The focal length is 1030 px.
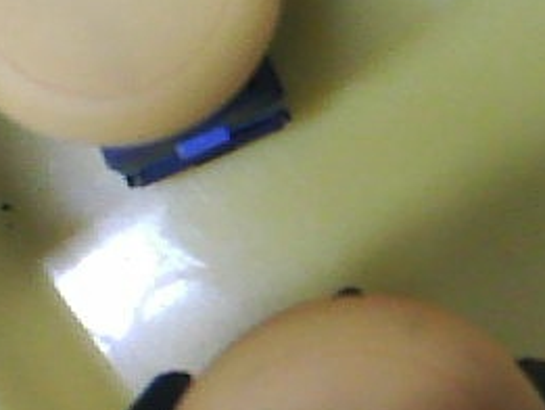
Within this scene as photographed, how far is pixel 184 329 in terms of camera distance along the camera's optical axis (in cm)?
18.7

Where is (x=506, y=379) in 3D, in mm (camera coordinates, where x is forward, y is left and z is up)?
(93, -21, -16)

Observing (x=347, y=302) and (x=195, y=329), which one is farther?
(x=195, y=329)

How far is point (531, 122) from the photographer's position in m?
0.188

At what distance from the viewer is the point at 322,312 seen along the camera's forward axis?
0.099 m

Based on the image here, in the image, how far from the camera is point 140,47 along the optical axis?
112mm

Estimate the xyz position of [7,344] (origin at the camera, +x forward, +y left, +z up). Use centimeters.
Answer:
(17.0, 4.2, -2.2)

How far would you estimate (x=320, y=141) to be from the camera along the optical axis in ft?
0.617

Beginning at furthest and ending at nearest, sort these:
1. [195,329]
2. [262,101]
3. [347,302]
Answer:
[195,329] > [262,101] > [347,302]

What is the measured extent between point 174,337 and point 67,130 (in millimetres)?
79

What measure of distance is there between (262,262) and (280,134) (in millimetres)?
23

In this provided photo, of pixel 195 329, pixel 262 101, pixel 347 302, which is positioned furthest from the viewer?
pixel 195 329

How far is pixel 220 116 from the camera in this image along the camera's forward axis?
0.153 meters

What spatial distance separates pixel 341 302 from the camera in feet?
0.330

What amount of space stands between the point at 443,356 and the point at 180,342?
0.327 feet

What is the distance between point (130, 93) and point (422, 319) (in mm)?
40

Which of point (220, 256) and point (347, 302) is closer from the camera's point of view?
point (347, 302)

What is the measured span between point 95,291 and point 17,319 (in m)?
0.016

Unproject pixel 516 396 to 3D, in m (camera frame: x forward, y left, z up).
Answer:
(0.092, -0.022, -0.017)

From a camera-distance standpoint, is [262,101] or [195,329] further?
[195,329]

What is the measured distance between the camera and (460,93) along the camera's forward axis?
0.617 ft

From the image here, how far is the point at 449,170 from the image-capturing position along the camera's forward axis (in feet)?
0.616

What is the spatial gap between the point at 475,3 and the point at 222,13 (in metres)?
0.089
